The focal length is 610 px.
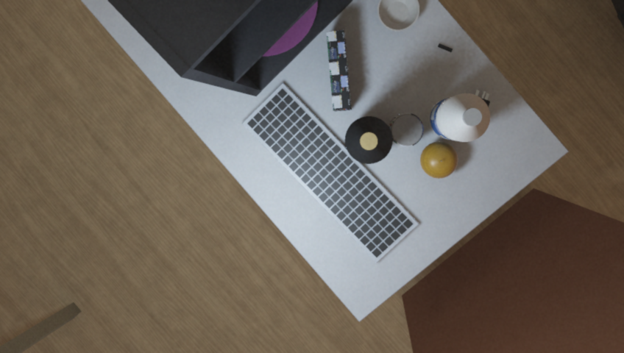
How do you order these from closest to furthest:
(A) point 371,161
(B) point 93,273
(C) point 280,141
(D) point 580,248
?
1. (A) point 371,161
2. (C) point 280,141
3. (D) point 580,248
4. (B) point 93,273

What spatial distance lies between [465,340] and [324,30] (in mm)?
824

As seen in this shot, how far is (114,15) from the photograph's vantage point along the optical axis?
138.7 centimetres

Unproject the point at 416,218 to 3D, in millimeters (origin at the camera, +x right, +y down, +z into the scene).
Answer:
(233, 92, 1364)

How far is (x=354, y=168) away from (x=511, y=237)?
2.641ft

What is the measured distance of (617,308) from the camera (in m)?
1.136

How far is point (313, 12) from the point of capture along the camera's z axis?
1.311 metres

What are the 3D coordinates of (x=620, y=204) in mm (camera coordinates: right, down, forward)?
(1095, 98, 2175)

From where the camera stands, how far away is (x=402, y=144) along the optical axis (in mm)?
1254

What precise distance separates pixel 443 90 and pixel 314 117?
11.27 inches

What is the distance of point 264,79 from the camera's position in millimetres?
1351

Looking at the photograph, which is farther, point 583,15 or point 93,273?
point 93,273

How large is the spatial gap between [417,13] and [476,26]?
963mm

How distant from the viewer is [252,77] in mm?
1353

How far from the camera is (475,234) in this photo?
87.77 inches

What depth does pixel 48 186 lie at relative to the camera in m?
2.361

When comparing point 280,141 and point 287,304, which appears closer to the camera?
point 280,141

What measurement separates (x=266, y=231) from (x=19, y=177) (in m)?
0.984

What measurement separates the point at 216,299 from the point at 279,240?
0.339m

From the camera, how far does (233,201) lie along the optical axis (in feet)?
7.547

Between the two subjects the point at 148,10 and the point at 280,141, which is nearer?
the point at 148,10

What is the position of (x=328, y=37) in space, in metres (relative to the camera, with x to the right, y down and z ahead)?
(0.034, -0.285, 1.260)

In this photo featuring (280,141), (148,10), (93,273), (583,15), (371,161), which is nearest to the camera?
(148,10)
